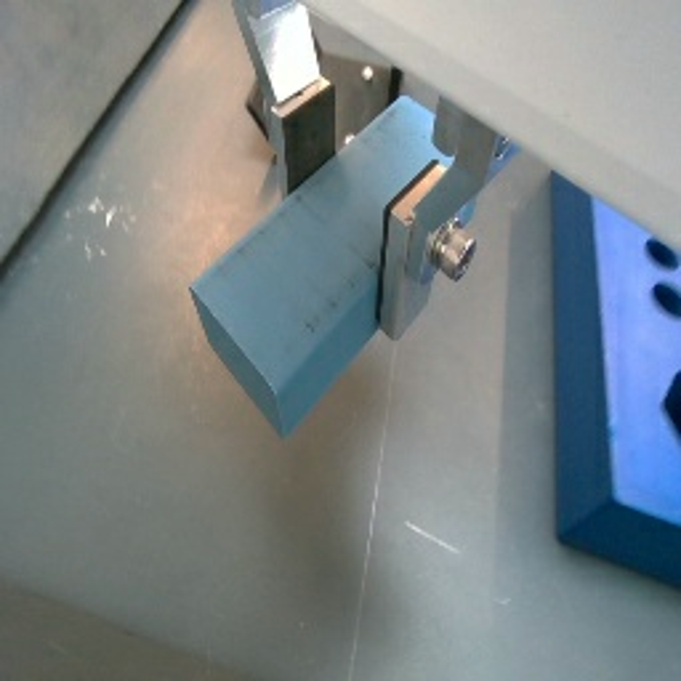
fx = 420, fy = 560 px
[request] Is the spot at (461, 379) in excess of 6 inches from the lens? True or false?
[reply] true
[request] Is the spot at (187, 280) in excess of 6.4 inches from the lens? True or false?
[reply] true
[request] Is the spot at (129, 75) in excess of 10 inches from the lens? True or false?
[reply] true
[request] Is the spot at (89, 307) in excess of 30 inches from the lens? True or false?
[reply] false
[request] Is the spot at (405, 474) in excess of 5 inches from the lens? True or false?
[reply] true
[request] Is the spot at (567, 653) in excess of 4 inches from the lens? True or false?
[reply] true
